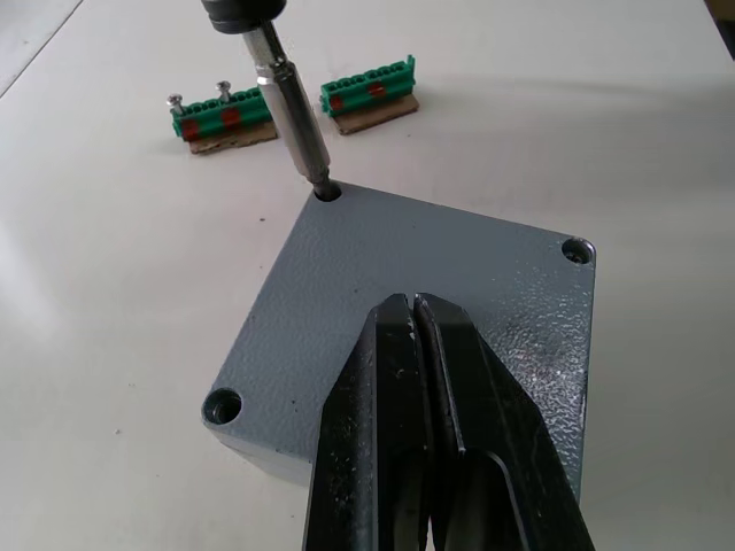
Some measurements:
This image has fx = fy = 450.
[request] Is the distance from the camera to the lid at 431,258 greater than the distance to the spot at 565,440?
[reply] yes
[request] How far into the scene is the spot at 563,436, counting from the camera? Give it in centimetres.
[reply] 9.0 centimetres
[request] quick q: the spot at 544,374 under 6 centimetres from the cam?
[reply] no
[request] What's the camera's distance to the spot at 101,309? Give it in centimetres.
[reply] 17.2 centimetres
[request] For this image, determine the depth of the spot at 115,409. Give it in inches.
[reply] 6.0 inches
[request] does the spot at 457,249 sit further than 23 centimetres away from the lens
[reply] no
